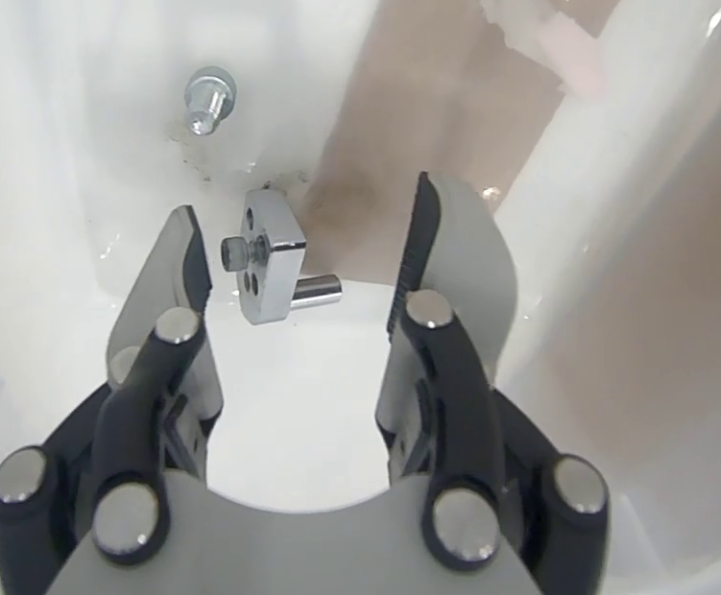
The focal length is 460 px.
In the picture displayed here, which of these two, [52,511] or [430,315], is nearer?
[52,511]

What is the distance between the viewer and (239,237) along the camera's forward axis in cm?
13.5

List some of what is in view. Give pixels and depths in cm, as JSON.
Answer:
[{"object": "short bolt", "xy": [208, 99], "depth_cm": 10.9}, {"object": "brown cardboard sheet", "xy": [458, 11], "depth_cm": 10.9}, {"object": "small metal block", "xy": [268, 271], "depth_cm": 12.6}]

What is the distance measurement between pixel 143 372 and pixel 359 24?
9.4cm

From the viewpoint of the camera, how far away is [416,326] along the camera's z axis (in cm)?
8.9

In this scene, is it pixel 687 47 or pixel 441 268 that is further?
pixel 687 47

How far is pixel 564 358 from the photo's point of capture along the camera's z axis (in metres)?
0.210

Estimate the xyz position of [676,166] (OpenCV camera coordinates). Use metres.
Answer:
(0.101, -0.042, 0.156)

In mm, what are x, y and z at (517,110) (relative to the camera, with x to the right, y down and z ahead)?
(47, -54, 134)

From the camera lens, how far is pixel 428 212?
10.9 centimetres

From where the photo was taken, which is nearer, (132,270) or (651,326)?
(132,270)

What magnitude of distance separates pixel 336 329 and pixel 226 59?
11.6 cm

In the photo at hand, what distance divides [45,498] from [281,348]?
0.131 m

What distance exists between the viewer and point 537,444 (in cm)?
8.4

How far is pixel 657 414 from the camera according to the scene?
170 millimetres

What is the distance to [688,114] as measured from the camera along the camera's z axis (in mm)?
144

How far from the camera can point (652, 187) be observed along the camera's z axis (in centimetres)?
16.2

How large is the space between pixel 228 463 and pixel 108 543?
21.6 centimetres
